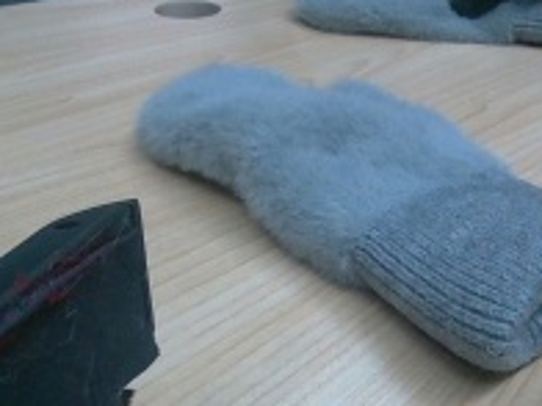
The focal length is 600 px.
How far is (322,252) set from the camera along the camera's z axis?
0.207m

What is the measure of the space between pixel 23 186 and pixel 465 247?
0.189 metres

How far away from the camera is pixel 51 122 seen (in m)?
0.324

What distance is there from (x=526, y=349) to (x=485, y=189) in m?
0.056

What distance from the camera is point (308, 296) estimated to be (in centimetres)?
20.5

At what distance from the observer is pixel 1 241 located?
0.784 feet

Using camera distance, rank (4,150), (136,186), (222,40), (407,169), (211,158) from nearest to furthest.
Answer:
(407,169) < (211,158) < (136,186) < (4,150) < (222,40)

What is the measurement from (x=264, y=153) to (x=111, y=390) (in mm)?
149

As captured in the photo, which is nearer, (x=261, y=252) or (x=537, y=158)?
(x=261, y=252)

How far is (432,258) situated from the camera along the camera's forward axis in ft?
0.569

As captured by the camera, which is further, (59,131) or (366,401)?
(59,131)

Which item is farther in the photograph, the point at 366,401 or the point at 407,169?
the point at 407,169

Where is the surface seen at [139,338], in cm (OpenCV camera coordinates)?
(-1.9, 2.0, 9.3)

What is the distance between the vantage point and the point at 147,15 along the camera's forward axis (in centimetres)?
48.4

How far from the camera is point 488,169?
8.82 inches

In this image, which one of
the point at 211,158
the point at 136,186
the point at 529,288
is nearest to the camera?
the point at 529,288

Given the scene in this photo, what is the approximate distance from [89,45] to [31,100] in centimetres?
9.0

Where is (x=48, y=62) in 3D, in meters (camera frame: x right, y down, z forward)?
(-0.133, -0.086, 0.397)

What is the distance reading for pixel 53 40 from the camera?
0.435m

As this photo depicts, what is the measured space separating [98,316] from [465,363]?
12.9 centimetres

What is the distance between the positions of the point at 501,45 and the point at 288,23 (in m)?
0.161

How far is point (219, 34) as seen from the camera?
1.445 ft

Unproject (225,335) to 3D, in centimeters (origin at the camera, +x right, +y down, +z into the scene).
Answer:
(-1.3, 4.2, 19.3)
